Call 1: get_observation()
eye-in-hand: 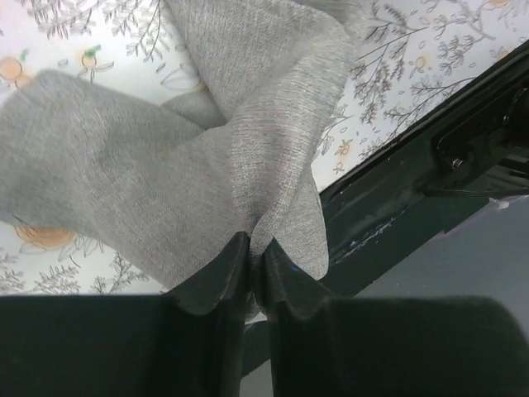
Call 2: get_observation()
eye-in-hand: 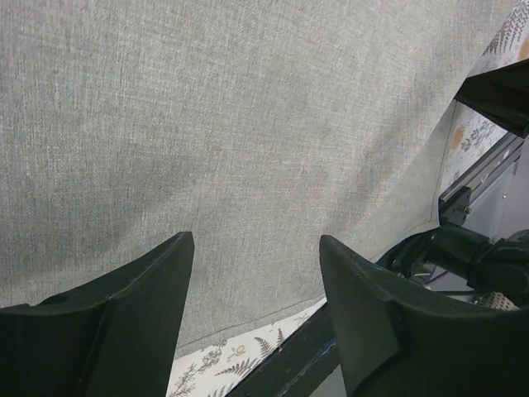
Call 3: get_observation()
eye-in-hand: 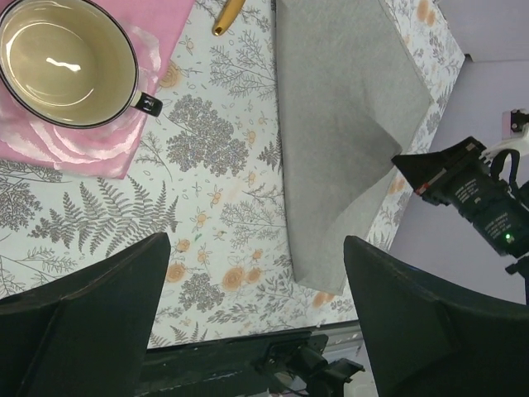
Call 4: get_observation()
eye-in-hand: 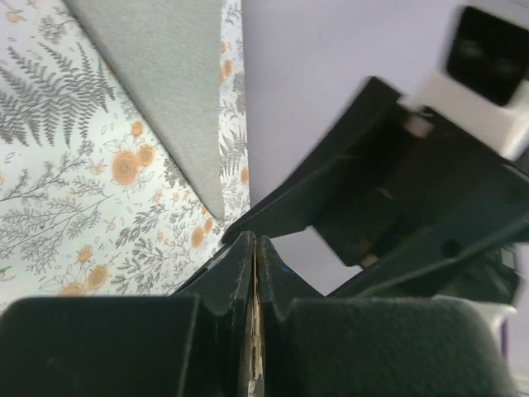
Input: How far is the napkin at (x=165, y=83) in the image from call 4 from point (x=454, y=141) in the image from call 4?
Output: 41.2 cm
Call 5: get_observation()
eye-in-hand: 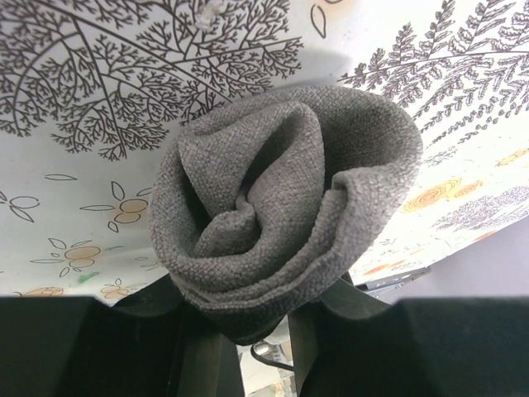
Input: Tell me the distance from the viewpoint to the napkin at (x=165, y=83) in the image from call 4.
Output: 46.9 cm
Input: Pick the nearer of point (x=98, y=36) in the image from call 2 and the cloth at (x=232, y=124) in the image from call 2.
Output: point (x=98, y=36) in the image from call 2
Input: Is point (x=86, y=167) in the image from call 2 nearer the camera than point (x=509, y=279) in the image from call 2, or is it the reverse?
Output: point (x=86, y=167) in the image from call 2
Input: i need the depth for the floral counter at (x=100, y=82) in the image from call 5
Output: 7.0 cm
